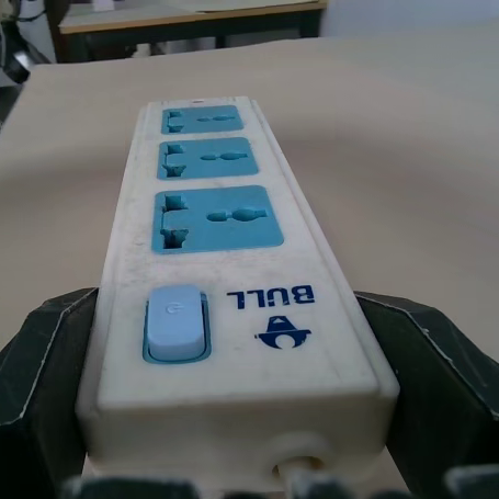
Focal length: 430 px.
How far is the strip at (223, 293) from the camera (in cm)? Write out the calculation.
True span ≈ 5.8 cm
Edges: (103, 275), (363, 315)
Span in pixels = √((363 − 103)² + (315 − 275)²) = 263 px
Distance from the camera = focal length × true span / span in pixels = 430 × 5.8 / 263 = 9.5 cm
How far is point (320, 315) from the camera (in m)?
0.08
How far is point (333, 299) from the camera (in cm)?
8.8
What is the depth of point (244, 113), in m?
0.20
